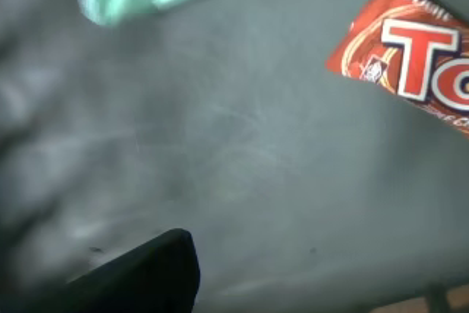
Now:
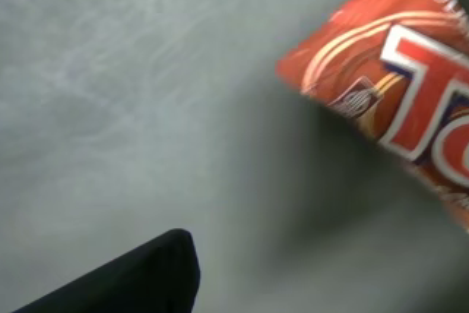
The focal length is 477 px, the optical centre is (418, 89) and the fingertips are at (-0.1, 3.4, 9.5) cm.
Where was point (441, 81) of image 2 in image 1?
[423, 44]
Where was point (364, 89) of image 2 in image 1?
[376, 62]
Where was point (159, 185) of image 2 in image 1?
[279, 158]
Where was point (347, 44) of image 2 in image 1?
[361, 40]
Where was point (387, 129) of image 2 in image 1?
[398, 84]
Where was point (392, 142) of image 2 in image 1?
[405, 92]
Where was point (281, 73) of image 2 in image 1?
[329, 69]
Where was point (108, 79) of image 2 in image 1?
[239, 101]
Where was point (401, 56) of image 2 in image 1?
[393, 36]
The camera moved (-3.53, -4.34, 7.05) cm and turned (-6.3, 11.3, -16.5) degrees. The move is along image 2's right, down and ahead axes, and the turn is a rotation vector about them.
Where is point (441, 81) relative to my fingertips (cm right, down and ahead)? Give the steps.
Match in image 1: (423, 44)
Lens distortion: small
Corrected for the turn = (423, 44) rotated by (6.3, -11.3, 16.5) degrees = (349, -21)
Disparity in y = -21 - 81 = -102 px
Pixels from centre = -21 - 89 = -110 px
Depth = (focal length · move down - pixels from centre · move ahead) / disparity = (477 · (-4.34) - (-110) · 7.05) / (-102) = (-2070.18 - (-775.5)) / (-102) = -1294.68 / (-102) = 12.7 cm
Right of the camera = (x - centre x) · depth / focal length = (441 - 418) · 12.7 / 477 = 0.6 cm
Down from the camera = (y - centre y) · depth / focal length = (81 - 89) · 12.7 / 477 = -0.2 cm
Offset = (right, down, depth) - fingertips = (0.6, -0.2, 12.7) - (-0.1, 3.4, 9.5) = (0.7, -3.6, 3.2) cm
Is that point where the fingertips would close? no
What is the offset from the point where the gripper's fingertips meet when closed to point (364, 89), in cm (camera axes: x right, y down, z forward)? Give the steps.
Match in image 1: (376, 62)
Lens distortion: small
Corrected for the turn = (376, 62) rotated by (6.3, -11.3, 16.5) degrees = (296, -18)
Disparity in y = -18 - 89 = -107 px
Pixels from centre = -18 - 89 = -107 px
Depth = (focal length · move down - pixels from centre · move ahead) / disparity = (477 · (-4.34) - (-107) · 7.05) / (-107) = (-2070.18 - (-754.35)) / (-107) = -1315.83 / (-107) = 12.3 cm
Right of the camera = (x - centre x) · depth / focal length = (364 - 418) · 12.3 / 477 = -1.4 cm
Down from the camera = (y - centre y) · depth / focal length = (89 - 89) · 12.3 / 477 = 0.0 cm
Offset = (right, down, depth) - fingertips = (-1.4, 0.0, 12.3) - (-0.1, 3.4, 9.5) = (-1.3, -3.4, 2.8) cm
Is that point where the fingertips would close? no
